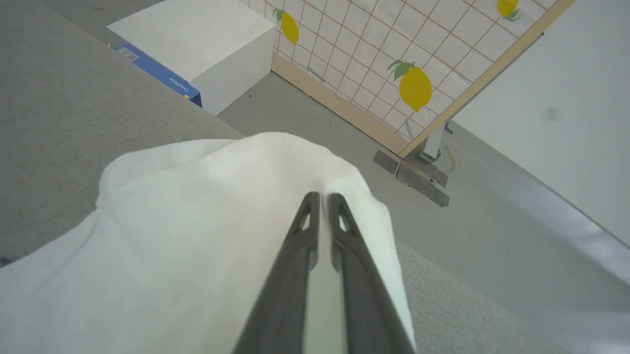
### Tell me how far into the scene the white box at pixel (206, 44) sits, measured from the camera.
A) 66 mm
B) 260 mm
C) 131 mm
D) 516 mm
D)

### Compute the depth of pixel (199, 89) in camera coordinates.
A) 243 mm
B) 502 mm
B)

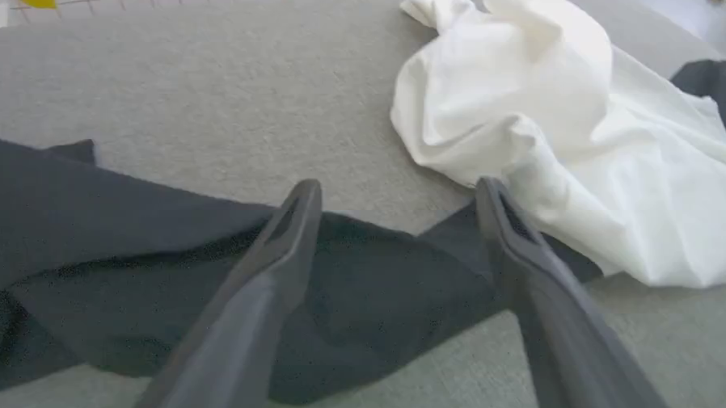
### Tell me how far into the scene pixel (230, 134) sits, measured from the camera.
A) 413 mm
B) 112 mm
C) 58 mm
D) 215 mm
D)

### Compute the depth of pixel (627, 194) in camera coordinates.
A) 193 mm
B) 289 mm
A)

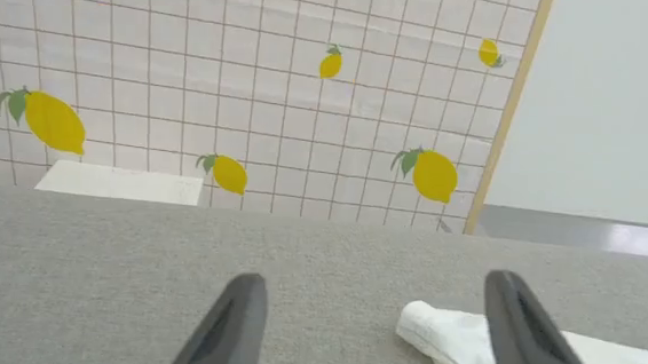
### Tell me how far into the scene pixel (158, 99) sits, measured from the camera.
A) 582 mm
B) 1261 mm
C) 857 mm
D) 1855 mm
C)

### Compute the depth of pixel (563, 63) in camera coordinates.
A) 1077 mm
B) 1574 mm
A)

